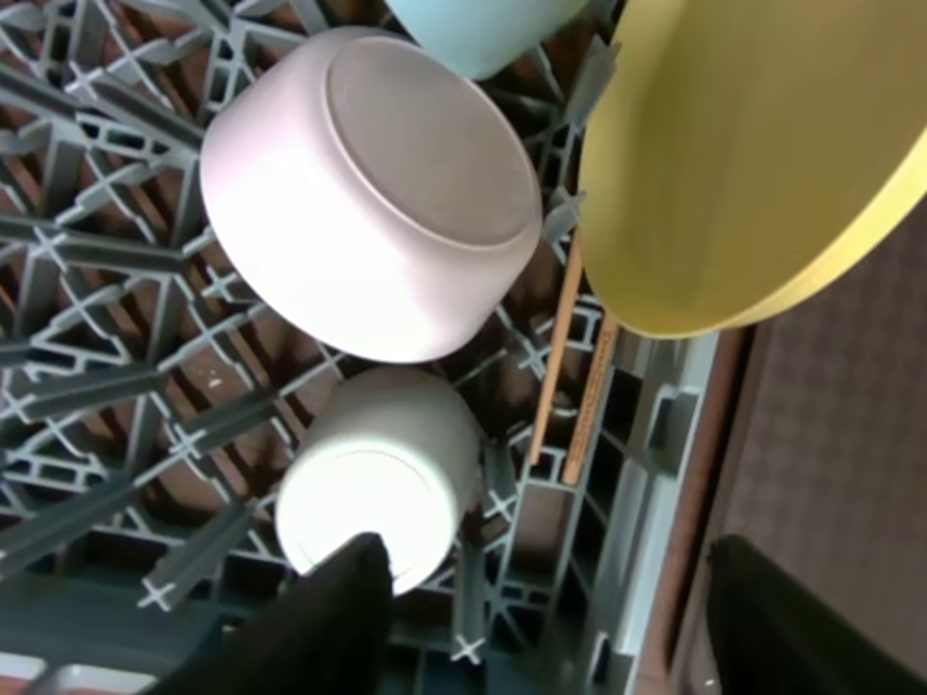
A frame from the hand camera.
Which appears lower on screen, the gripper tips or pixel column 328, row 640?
In the image, pixel column 328, row 640 appears lower than the gripper tips.
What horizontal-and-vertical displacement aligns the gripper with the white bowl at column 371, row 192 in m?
Jog 0.05 m left and 0.03 m up.
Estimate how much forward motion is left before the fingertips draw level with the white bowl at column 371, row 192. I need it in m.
Roughly 0.11 m.
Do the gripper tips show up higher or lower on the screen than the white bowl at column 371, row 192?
In the image, the gripper tips appear lower than the white bowl at column 371, row 192.
